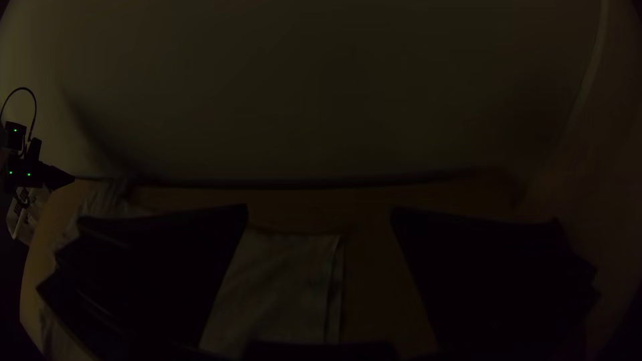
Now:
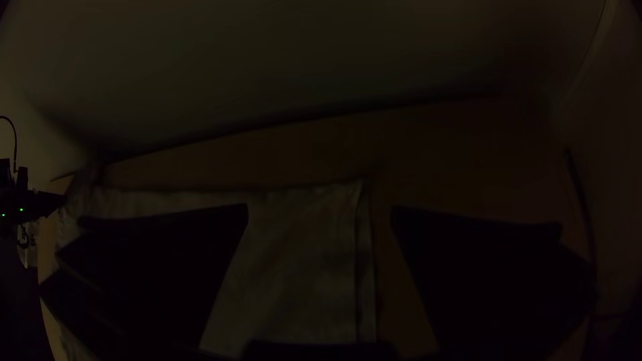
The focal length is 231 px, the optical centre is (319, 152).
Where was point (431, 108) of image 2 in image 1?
[402, 188]
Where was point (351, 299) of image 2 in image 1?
[322, 313]
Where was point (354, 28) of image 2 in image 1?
[350, 128]
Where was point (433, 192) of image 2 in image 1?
[392, 248]
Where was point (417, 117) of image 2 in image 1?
[389, 195]
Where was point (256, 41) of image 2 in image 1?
[282, 127]
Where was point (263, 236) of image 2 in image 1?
[266, 263]
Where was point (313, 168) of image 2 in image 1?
[309, 223]
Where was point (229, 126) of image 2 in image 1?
[248, 182]
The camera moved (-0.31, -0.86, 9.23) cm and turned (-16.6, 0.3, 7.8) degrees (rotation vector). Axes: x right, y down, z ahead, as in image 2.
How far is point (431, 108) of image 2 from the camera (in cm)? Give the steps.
In image 1: (402, 188)
Lens distortion: too large to triangulate
Depth by eye ≈ 22.5 cm
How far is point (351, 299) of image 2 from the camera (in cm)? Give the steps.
In image 1: (322, 313)
Lens distortion: too large to triangulate
Depth by eye ≈ 15.1 cm
